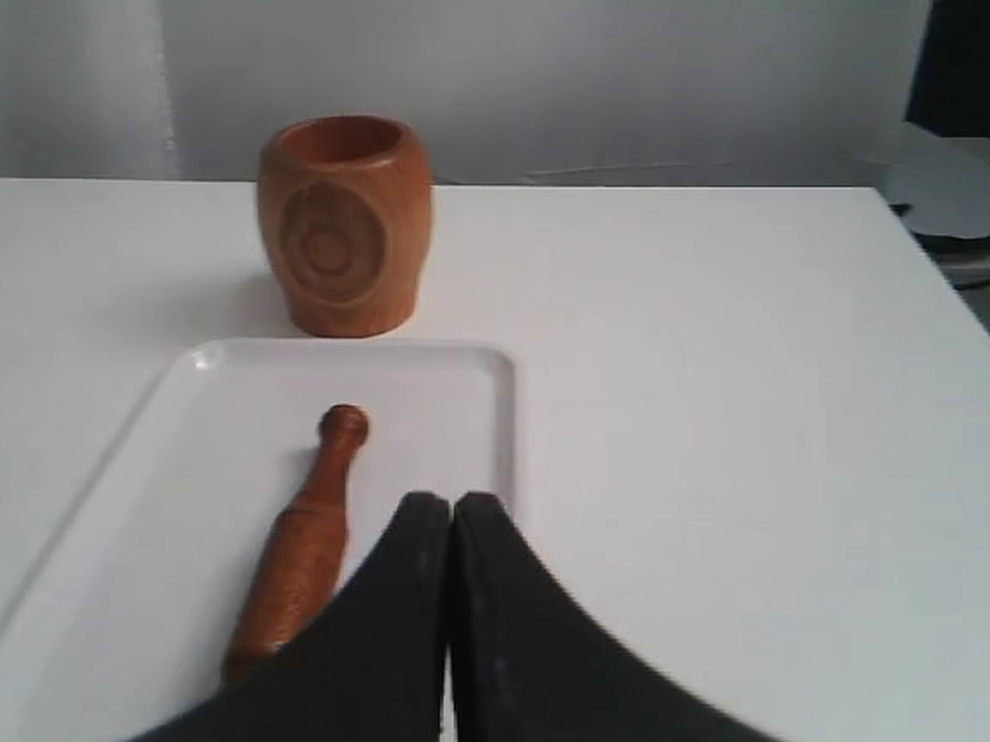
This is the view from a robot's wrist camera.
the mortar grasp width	4 inches
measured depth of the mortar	19 inches
